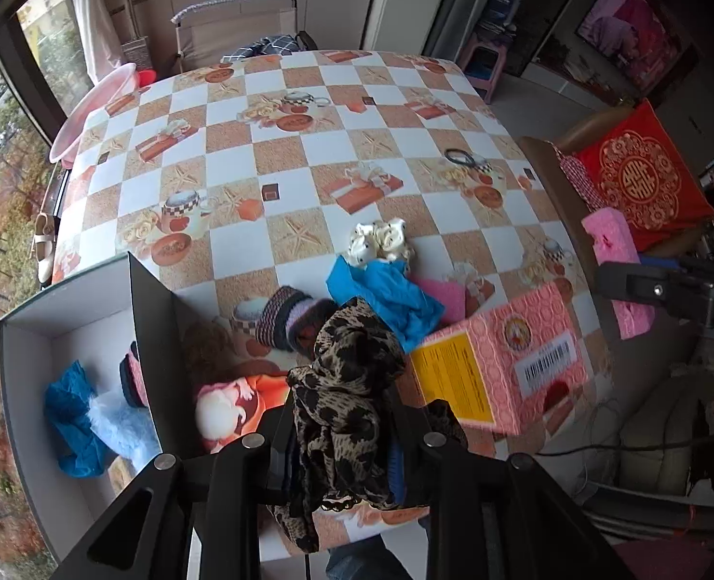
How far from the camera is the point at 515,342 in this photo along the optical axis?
0.154m

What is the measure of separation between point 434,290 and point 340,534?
272 mm

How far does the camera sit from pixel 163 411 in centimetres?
16.6

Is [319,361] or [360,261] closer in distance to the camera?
[319,361]

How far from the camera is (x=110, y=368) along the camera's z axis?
0.228 m

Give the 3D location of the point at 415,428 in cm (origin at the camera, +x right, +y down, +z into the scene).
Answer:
(1.9, 4.3, 8.4)

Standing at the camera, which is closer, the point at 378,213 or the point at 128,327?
the point at 128,327

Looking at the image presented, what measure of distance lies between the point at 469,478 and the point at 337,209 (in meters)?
0.315

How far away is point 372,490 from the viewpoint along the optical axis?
76 mm

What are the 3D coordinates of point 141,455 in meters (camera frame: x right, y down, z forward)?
(-0.185, 0.140, 0.175)

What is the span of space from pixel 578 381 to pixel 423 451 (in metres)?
0.161

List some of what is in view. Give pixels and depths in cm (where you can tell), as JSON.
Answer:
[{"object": "crumpled cloth", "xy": [383, 298], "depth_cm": 23.4}, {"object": "knitted band", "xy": [281, 317]}, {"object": "orange-and-white checked tablecloth", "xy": [301, 125], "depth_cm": 37.3}, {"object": "open box", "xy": [60, 327]}, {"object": "leopard-print scarf", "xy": [344, 405], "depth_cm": 7.7}, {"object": "carton", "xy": [499, 361], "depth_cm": 15.1}]

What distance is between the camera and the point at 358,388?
0.085 m

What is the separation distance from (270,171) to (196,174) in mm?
98

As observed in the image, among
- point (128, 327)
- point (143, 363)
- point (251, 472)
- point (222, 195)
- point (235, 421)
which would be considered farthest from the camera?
point (222, 195)

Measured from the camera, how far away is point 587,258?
1.887 ft

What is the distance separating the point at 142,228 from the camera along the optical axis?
28.7cm

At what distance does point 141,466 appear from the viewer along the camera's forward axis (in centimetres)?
16.9
